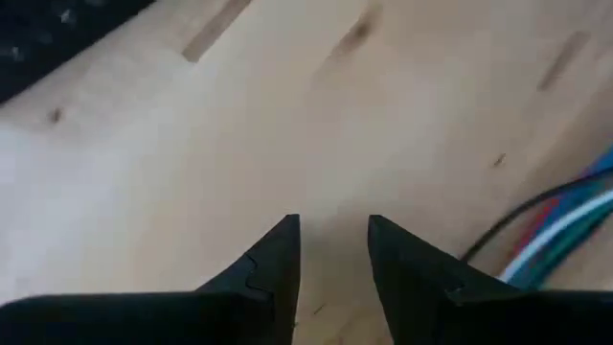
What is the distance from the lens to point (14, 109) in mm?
148

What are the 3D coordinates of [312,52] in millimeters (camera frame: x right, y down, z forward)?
(2, -53, 133)

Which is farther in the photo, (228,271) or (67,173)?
(67,173)

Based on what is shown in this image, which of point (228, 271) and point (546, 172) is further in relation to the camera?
point (546, 172)

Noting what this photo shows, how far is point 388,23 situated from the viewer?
13.2 centimetres

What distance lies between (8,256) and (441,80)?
0.195 metres

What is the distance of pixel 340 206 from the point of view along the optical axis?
0.117m

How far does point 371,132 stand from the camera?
122mm

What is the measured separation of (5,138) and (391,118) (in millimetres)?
177

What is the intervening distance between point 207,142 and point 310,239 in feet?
0.195

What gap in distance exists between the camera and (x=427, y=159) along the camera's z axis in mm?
117

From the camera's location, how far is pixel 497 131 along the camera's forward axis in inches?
4.55

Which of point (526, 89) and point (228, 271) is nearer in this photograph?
point (228, 271)

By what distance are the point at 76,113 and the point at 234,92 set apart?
77 millimetres

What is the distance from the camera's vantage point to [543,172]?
0.110 metres

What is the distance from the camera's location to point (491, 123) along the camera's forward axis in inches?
4.59

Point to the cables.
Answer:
(567, 218)

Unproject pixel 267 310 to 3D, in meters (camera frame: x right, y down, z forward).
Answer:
(-0.007, 0.023, 0.054)
